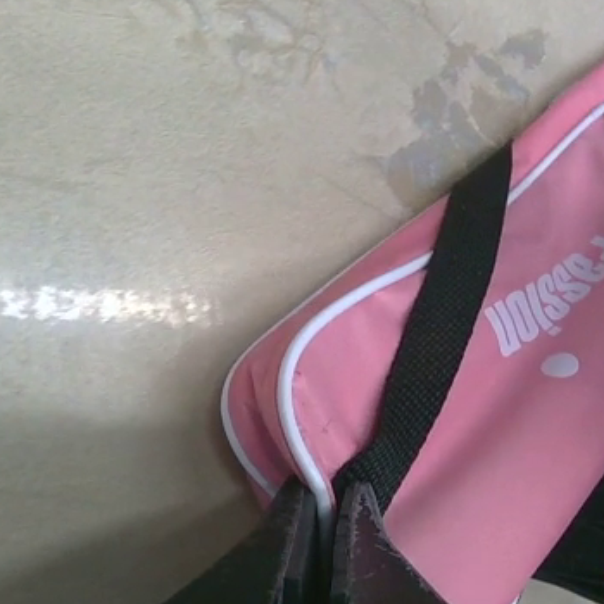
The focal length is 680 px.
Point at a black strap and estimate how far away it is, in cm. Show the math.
Position in the image: (447, 306)
Edges: (407, 315), (468, 340)
Size in pixels = √((468 − 407)² + (340 − 315)²) = 66 px
Actual size ≈ 1.8 cm
Depth = focal length × actual size / size in pixels = 680 × 1.8 / 66 = 18.5 cm
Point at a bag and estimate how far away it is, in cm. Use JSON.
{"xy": [558, 290], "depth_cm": 20.9}
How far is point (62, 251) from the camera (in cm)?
13.6
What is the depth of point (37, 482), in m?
0.132
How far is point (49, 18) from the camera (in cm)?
13.5
